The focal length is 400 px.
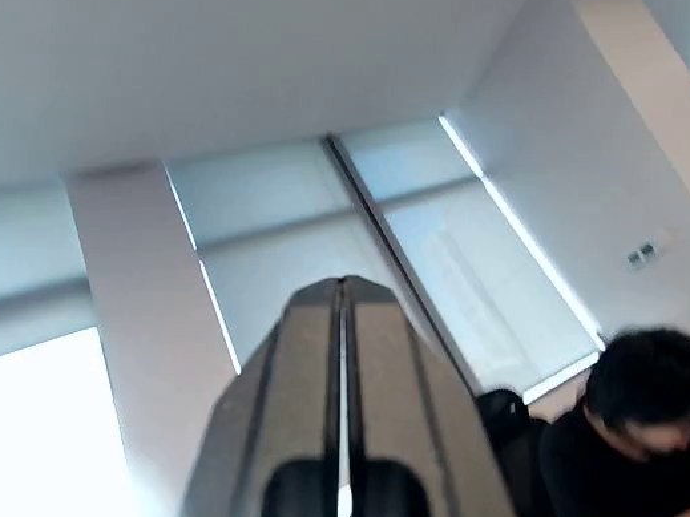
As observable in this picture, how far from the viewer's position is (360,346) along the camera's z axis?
0.068 meters

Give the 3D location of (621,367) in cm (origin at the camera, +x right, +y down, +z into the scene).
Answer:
(60.7, 24.1, 90.6)

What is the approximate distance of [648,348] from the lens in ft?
2.960

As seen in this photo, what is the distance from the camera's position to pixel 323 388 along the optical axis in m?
0.062

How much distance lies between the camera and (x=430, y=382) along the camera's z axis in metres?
0.064

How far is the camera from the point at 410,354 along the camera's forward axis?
0.067m

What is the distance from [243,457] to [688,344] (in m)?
1.147

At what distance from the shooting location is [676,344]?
89.9 centimetres

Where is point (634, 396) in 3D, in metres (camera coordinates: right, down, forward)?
(0.618, 0.297, 0.878)

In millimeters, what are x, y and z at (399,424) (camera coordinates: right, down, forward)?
(8, 25, 60)

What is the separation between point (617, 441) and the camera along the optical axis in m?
0.924

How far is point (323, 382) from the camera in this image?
63 mm

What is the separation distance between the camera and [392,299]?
0.078m

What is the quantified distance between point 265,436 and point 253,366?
0.012 m

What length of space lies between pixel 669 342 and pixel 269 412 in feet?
3.676
